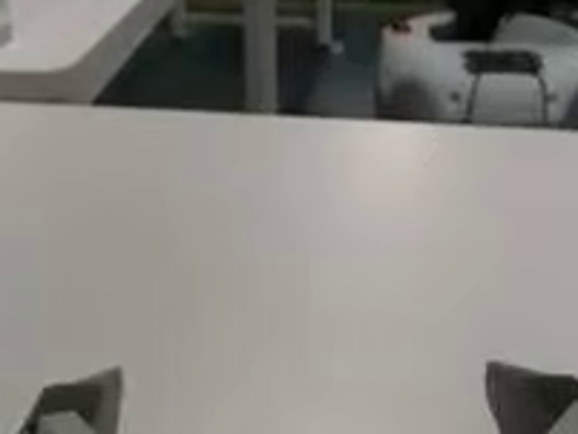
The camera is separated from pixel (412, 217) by 0.52 m.
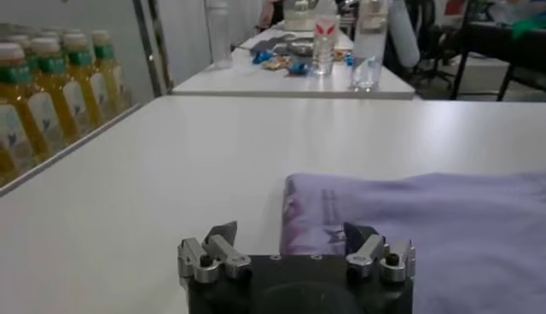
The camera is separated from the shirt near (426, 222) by 0.26 m.
